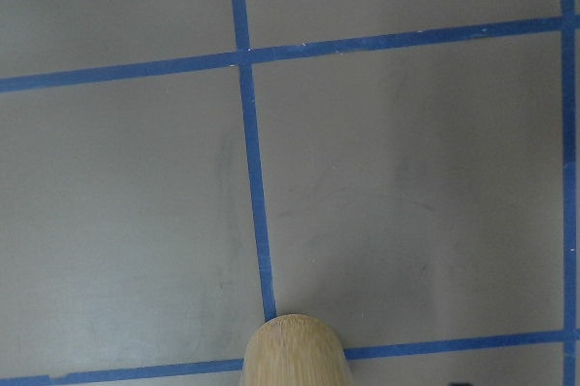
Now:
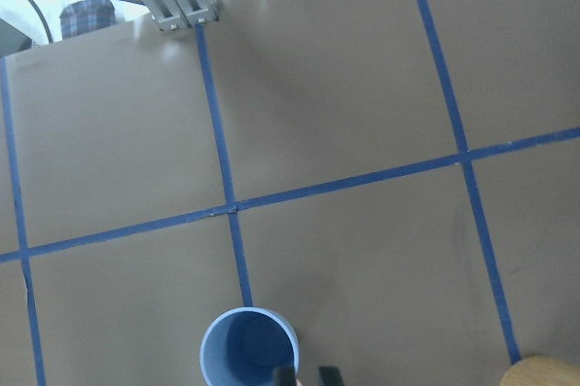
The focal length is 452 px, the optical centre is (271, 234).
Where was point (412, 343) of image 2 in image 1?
[154, 289]
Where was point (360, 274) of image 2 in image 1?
[98, 200]
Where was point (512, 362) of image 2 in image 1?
[265, 319]
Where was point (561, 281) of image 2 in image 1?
[335, 232]
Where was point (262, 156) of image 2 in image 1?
out of view
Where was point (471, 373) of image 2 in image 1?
[219, 328]
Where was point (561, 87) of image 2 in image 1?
out of view
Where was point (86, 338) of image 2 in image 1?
out of view
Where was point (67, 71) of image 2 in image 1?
out of view
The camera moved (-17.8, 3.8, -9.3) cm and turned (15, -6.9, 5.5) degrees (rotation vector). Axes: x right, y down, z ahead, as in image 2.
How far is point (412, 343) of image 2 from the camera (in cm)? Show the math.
Match in image 1: (154, 289)
Lens distortion: small
Without the rotation = (154, 289) rotated by (-15, 6.9, -5.5) degrees = (216, 422)
Parallax in x = 216 − 412 = -196 px
Pixels from centre = 216 − 271 = -55 px
Depth = (focal length × move right − pixels from centre × move ahead) / parallax = (452 × (-17.8) − (-55) × (-9.3)) / (-196) = (-8045.6 − 511.5) / (-196) = -8557.1 / (-196) = 43.7 cm
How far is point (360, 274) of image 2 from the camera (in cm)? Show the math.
Match in image 1: (98, 200)
Lens distortion: small
Without the rotation = (98, 200) rotated by (-15, 6.9, -5.5) degrees = (159, 332)
Parallax in x = 159 − 360 = -201 px
Pixels from centre = 159 − 271 = -112 px
Depth = (focal length × move right − pixels from centre × move ahead) / parallax = (452 × (-17.8) − (-112) × (-9.3)) / (-201) = (-8045.6 − 1041.6) / (-201) = -9087.2 / (-201) = 45.2 cm
